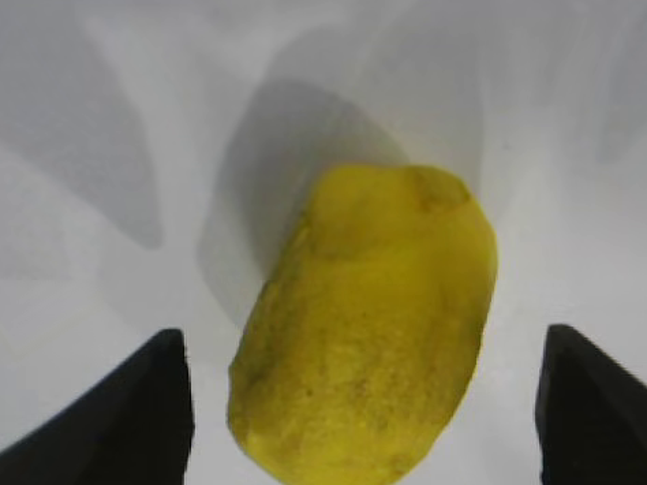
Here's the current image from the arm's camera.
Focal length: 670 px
Distance between end-effector fingertips and the lemon?
0.4 in
